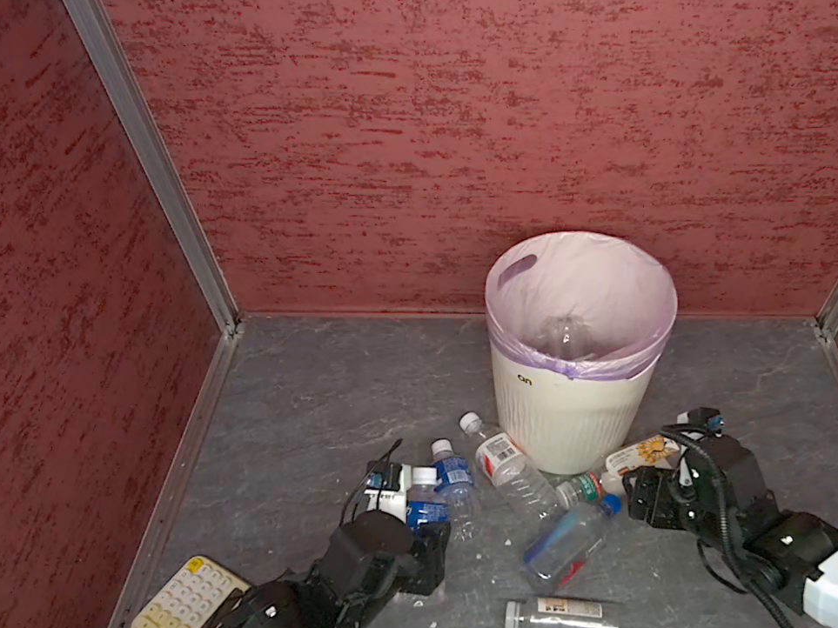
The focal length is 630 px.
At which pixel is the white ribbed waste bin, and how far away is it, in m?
(557, 424), 0.899 m
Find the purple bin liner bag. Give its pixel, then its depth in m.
(576, 304), 1.039 m
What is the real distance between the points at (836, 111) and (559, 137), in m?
0.412
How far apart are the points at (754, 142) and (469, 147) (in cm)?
44.2
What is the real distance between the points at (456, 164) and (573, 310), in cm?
30.0
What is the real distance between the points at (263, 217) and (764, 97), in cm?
82.9
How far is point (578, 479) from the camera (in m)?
0.966
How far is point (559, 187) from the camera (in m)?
1.036
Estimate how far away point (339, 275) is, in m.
1.197
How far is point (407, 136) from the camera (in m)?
0.969
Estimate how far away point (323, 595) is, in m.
0.569
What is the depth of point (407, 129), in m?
0.961
